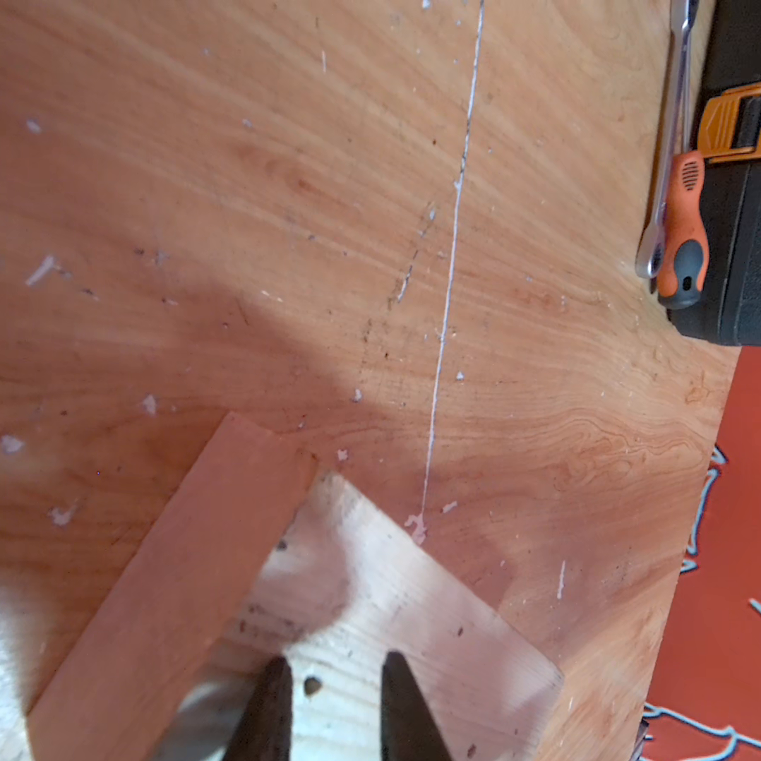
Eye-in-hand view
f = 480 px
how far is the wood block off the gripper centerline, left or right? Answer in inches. 0.4 to the left
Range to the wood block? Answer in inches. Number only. 3.5
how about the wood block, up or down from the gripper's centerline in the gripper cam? up
